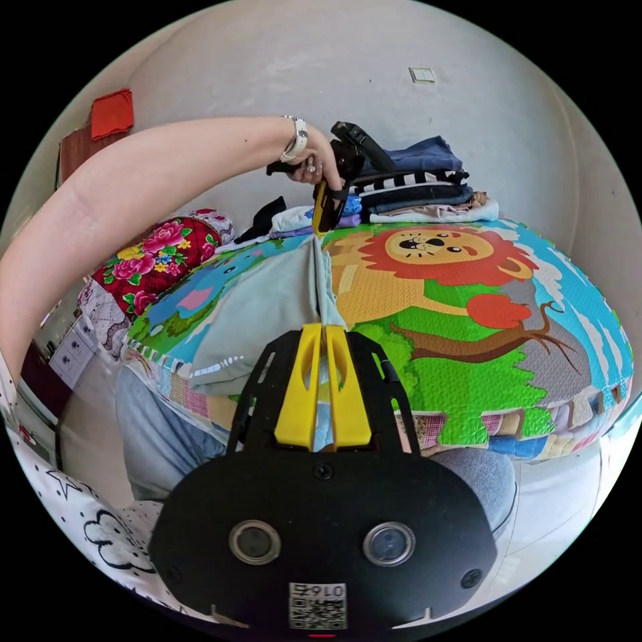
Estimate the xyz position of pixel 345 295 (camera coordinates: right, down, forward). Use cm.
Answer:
(4.4, -6.3, 36.4)

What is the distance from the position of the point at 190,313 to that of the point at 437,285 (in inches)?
27.01

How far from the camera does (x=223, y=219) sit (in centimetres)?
121.0

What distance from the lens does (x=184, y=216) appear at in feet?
3.560

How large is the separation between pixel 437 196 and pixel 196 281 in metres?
1.125

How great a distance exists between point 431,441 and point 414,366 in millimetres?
92

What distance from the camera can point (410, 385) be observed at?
0.650 feet

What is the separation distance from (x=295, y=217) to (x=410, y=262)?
62.6 cm

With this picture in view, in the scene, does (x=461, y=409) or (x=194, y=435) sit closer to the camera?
(x=461, y=409)

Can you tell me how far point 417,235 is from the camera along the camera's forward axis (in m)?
0.526

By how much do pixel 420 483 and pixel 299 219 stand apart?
3.058ft

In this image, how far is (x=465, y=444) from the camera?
5.21 inches

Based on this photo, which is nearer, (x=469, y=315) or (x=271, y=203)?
(x=469, y=315)

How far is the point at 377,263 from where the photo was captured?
1.423ft

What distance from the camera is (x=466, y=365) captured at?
0.188m

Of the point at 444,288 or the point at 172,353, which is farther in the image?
the point at 172,353

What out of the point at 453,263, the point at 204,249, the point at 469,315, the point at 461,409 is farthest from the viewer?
the point at 204,249

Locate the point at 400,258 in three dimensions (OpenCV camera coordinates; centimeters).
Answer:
(19.1, -17.1, 42.5)

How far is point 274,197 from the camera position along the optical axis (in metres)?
1.137

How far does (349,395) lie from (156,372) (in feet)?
1.976

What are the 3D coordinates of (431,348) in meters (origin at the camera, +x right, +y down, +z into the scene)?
(0.142, 0.028, 0.222)

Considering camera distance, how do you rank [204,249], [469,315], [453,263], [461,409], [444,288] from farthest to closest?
[204,249], [453,263], [444,288], [469,315], [461,409]

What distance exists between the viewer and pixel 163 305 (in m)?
0.683
